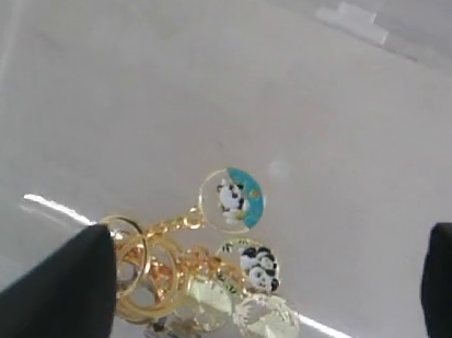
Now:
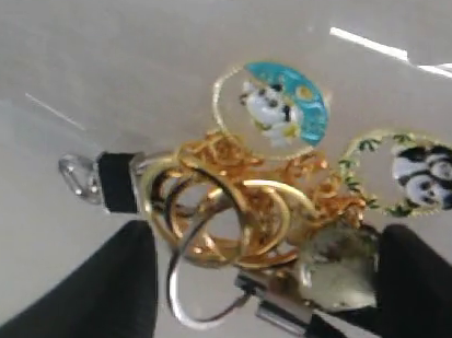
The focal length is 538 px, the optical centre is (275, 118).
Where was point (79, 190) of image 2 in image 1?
hidden
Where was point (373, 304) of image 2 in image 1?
on the gripper
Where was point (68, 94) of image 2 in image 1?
hidden
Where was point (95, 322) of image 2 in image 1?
on the gripper
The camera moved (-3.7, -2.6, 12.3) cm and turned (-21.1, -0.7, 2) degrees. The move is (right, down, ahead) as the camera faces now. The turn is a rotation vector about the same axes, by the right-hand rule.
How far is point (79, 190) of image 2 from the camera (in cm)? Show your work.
Match in image 1: hidden, so can't triangulate
Estimated depth ≈ 16.1 cm
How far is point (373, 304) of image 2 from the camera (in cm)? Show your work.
Match in image 1: it moves with the camera, so can't triangulate
Estimated depth ≈ 11.5 cm
